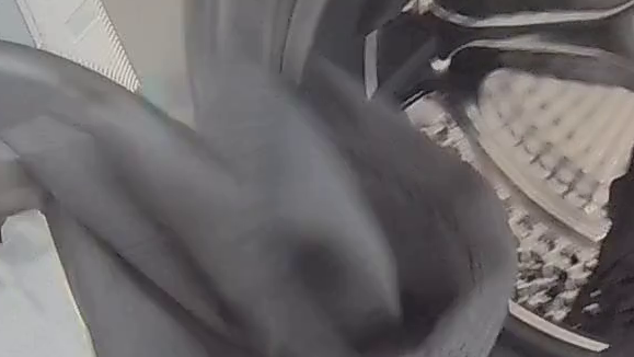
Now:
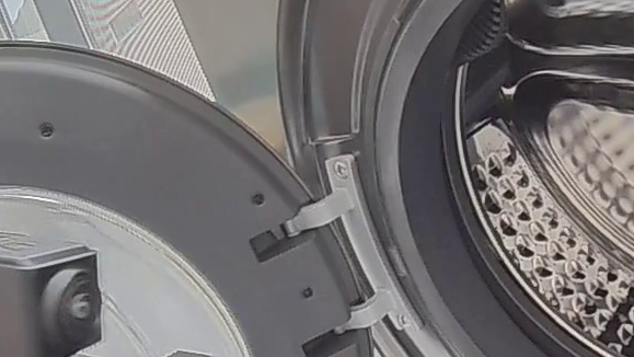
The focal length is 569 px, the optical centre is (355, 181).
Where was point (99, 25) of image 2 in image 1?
[51, 28]
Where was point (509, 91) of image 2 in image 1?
[441, 64]
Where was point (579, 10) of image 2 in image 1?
out of view
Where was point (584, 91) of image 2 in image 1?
[516, 61]
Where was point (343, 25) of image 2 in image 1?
out of view
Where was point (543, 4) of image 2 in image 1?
out of view
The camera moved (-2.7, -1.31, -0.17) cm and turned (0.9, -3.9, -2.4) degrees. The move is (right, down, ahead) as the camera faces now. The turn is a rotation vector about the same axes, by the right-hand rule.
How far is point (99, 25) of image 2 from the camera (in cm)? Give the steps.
In image 1: (51, 28)
Lens distortion: too large to triangulate
Depth by eye ≈ 223.1 cm
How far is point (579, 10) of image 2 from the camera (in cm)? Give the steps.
In image 1: out of view, so can't triangulate
Depth by eye ≈ 49.5 cm
